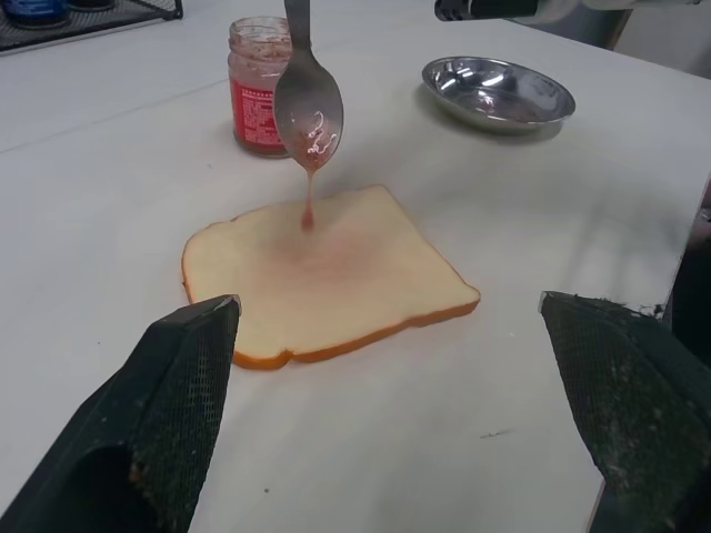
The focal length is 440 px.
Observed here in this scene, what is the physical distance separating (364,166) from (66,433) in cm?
28.7

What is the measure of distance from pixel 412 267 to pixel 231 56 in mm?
181

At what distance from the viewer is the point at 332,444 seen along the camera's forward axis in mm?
177

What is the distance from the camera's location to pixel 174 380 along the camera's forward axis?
0.067m

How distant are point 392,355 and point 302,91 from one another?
0.131m

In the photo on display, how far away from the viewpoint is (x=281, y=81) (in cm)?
19.8

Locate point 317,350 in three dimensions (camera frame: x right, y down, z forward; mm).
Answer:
(-19, 37, 202)

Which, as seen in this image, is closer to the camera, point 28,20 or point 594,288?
point 594,288

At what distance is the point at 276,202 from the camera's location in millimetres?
282

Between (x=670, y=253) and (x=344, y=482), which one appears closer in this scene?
(x=344, y=482)

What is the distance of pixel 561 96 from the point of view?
15.83 inches

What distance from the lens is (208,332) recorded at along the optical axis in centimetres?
8.1

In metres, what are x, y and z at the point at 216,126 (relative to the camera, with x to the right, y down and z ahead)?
(-0.110, -0.113, 0.339)

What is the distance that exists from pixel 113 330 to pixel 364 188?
165mm

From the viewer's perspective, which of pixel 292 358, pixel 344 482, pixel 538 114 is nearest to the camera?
pixel 344 482

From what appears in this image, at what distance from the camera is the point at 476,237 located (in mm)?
282

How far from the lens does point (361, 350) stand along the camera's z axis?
212 millimetres

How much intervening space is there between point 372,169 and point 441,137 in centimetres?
8.7

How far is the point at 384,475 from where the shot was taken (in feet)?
0.557

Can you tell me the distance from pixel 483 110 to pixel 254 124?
0.224 m

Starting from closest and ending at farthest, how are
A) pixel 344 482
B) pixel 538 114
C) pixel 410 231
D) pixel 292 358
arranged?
pixel 344 482 < pixel 292 358 < pixel 410 231 < pixel 538 114

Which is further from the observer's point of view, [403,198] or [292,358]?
[403,198]

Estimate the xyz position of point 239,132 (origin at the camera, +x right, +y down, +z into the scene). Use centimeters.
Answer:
(-8.4, -9.9, 31.1)
